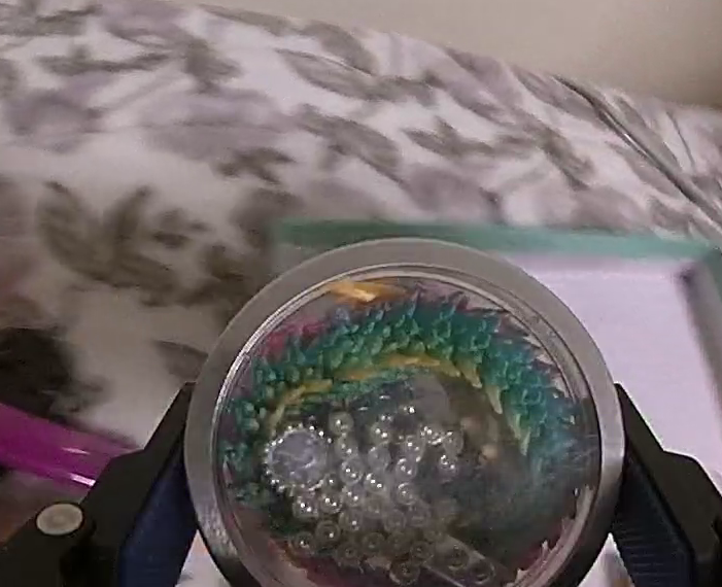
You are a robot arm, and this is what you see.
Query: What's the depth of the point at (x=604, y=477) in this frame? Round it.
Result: Approx. 0.09 m.
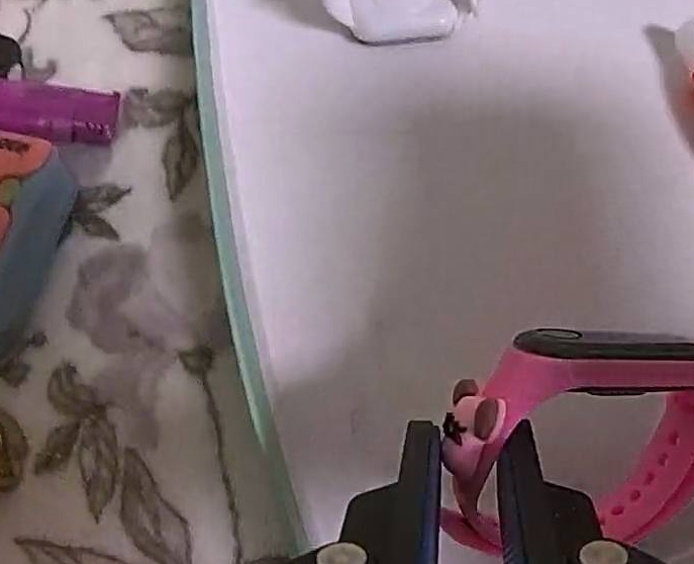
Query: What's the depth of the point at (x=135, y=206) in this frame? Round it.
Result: Approx. 0.19 m.
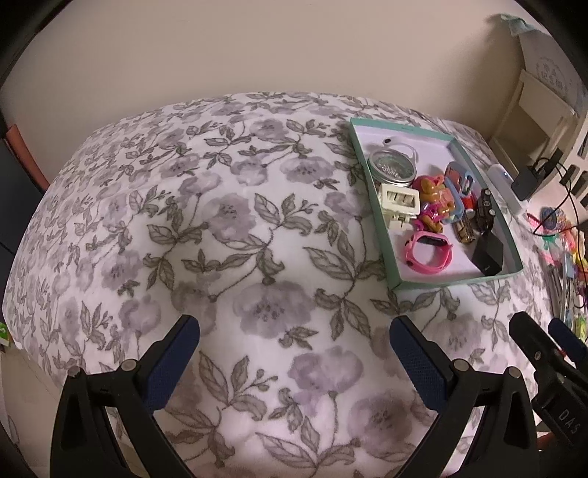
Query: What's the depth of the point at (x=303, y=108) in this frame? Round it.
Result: Approx. 0.39 m.
